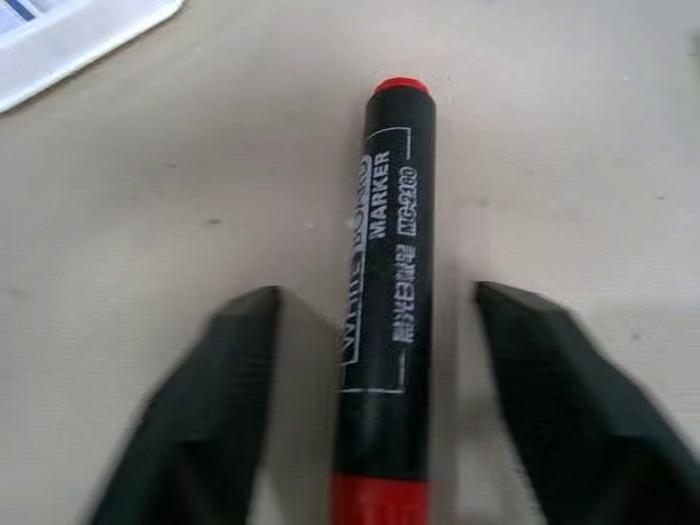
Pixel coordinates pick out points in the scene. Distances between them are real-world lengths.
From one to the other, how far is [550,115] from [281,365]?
101 millimetres

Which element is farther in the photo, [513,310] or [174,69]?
[174,69]

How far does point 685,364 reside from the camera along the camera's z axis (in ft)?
0.32

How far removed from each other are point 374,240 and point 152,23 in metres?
0.11

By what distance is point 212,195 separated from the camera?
115mm

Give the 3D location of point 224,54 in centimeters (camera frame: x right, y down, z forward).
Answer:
(-3.7, -6.4, 13.3)

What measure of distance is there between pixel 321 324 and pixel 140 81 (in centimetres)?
9.3

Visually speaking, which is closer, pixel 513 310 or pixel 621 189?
pixel 513 310

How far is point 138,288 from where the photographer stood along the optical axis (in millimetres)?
107

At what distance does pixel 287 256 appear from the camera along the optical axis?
109 millimetres

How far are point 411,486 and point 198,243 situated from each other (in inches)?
2.95

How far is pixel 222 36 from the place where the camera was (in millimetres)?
135

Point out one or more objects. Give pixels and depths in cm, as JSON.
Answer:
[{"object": "red-and-black marker", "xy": [388, 296], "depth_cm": 8.9}]

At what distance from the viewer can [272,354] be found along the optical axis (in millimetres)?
93

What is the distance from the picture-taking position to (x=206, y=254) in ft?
0.36

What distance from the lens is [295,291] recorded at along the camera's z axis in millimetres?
105

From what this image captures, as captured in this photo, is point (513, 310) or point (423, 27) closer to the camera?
point (513, 310)

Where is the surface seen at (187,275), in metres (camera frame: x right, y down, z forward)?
(-0.039, 0.003, 0.108)
